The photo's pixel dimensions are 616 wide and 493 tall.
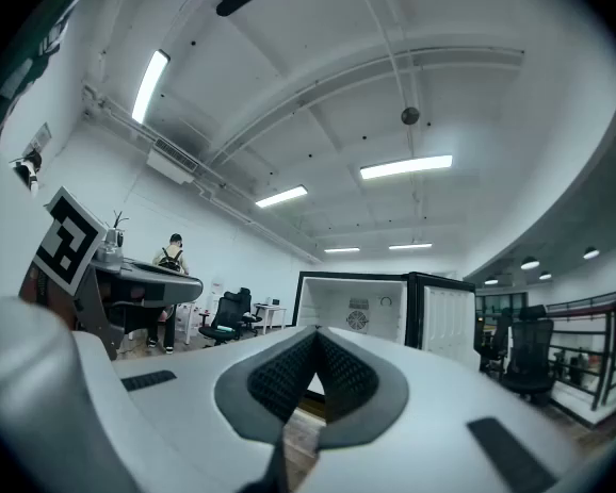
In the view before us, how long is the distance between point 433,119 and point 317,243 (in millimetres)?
4855

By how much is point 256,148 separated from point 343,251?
4.27 meters

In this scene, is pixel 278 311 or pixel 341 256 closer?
pixel 278 311

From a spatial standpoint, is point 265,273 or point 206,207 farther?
point 265,273

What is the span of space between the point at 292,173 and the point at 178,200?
245.6 cm

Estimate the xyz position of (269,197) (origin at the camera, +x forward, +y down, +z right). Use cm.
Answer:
(284.6, -89.3, -71.1)

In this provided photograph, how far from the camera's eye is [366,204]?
377.1 cm

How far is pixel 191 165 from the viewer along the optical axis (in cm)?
235.9

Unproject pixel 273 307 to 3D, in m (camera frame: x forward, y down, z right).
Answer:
(3.911, 1.541, -0.892)

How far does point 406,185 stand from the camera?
2857 millimetres

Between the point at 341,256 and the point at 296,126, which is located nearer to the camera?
the point at 296,126

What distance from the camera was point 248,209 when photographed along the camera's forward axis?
375.0 cm

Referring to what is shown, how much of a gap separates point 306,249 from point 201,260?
10.613 feet

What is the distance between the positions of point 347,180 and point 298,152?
3.748 feet

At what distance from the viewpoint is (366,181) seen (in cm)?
306.2

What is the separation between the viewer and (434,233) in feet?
13.27

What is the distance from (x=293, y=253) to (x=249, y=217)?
7.069 ft

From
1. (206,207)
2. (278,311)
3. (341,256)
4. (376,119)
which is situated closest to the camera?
(376,119)

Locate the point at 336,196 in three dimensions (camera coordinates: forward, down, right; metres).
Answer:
(3.727, -1.204, 0.668)

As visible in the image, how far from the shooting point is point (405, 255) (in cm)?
463.6

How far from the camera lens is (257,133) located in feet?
7.07

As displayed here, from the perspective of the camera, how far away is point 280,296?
472.7 centimetres

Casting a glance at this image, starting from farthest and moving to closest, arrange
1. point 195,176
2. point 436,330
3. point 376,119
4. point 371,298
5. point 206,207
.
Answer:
point 206,207 > point 195,176 > point 376,119 > point 371,298 > point 436,330
